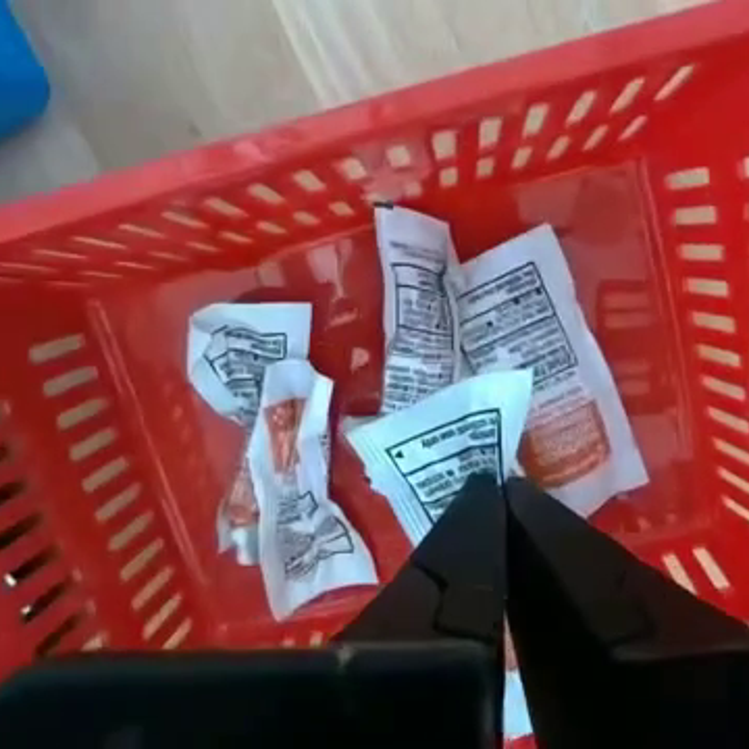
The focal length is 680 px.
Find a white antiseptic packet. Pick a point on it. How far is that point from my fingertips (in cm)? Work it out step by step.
Where the fingertips would meet: at (494, 499), depth ≈ 11.0 cm
White antiseptic packet: at (415, 242), depth ≈ 13.3 cm
Forward = object depth - fingertip depth = 13.3 - 11.0 = 2.3 cm
Right of the fingertips ≈ -1.4 cm
Down from the fingertips ≈ -4.6 cm
Straight-line distance = √(forward² + right² + down²) = √(2.3² + (-1.4)² + (-4.6)²) = 5.3 cm
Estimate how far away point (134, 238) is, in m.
0.107
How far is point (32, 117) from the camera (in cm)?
13.2
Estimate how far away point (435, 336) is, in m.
0.136
